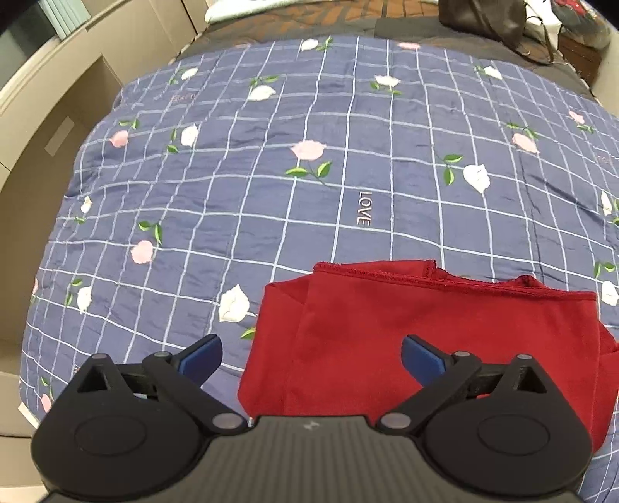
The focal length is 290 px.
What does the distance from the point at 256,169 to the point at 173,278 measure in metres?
0.212

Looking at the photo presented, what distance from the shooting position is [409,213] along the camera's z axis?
1.217 ft

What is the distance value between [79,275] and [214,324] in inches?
13.45

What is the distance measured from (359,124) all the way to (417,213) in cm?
18.3

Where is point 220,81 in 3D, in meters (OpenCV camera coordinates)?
(-0.212, -0.433, 0.538)

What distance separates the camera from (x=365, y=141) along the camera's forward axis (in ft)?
1.379

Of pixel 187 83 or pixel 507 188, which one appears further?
pixel 187 83

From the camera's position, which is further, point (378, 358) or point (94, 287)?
point (94, 287)

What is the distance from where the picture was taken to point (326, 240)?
372 mm

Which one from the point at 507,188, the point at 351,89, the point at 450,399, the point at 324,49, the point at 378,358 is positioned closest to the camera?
the point at 450,399

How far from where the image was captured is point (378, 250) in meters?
0.356

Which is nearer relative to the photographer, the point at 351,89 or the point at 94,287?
the point at 94,287

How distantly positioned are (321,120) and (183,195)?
267 mm

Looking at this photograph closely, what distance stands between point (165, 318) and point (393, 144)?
1.410ft

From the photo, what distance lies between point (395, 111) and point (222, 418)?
50.3cm

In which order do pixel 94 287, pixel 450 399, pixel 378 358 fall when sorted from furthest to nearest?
pixel 94 287
pixel 378 358
pixel 450 399

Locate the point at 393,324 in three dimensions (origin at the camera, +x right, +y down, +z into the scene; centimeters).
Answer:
(9.0, 6.2, 30.6)

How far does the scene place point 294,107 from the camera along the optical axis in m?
0.467

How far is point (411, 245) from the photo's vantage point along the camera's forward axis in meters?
0.353

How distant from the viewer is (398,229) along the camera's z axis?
14.34 inches

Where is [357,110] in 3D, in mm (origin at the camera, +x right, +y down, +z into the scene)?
(78, -272, 438)

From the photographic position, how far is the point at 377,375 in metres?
0.289

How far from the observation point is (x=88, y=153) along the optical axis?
506mm
